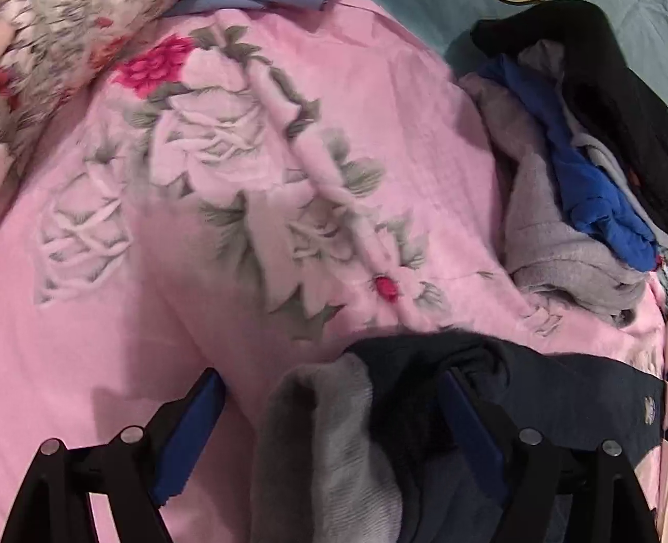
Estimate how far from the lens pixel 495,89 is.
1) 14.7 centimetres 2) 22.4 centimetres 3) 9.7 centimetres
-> 2
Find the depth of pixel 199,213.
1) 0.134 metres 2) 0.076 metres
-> 1
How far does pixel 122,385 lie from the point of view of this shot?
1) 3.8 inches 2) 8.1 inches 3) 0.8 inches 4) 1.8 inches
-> 1
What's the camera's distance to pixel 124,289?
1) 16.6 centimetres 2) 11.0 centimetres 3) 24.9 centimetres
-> 2
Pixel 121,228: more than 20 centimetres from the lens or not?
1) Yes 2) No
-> 2
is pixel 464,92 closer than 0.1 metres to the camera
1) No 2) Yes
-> 1
